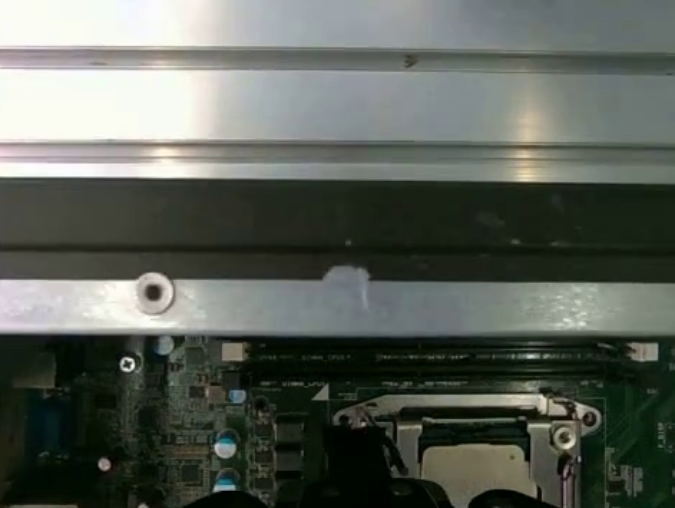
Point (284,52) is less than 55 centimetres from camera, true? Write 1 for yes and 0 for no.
1

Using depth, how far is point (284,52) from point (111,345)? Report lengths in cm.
13.9 centimetres

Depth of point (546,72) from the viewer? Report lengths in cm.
25.0 centimetres

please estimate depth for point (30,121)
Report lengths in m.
0.236 metres

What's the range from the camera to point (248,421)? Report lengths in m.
0.216 metres

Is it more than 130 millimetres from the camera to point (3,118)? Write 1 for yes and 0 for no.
1

